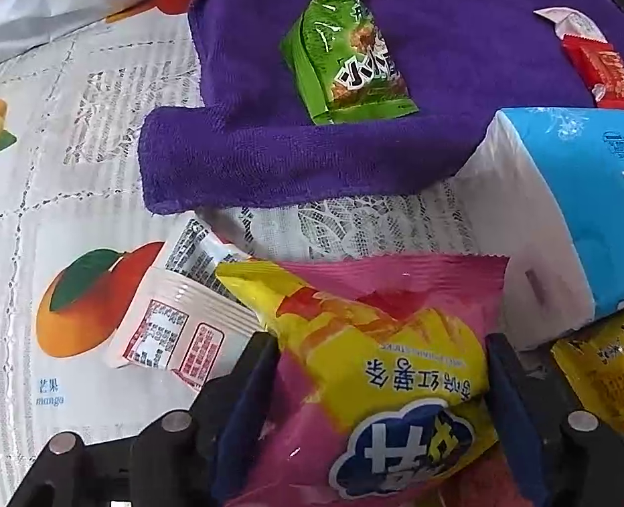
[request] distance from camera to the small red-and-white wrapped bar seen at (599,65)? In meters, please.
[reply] 0.214 meters
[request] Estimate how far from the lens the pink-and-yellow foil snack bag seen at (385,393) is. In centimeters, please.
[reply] 9.1 centimeters
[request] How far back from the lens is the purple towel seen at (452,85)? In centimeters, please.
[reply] 21.5 centimeters
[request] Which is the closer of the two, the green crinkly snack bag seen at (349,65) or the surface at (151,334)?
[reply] The surface at (151,334)
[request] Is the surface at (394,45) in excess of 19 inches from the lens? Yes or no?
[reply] No
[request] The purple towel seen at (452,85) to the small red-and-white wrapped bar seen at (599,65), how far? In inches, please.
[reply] 4.8 inches
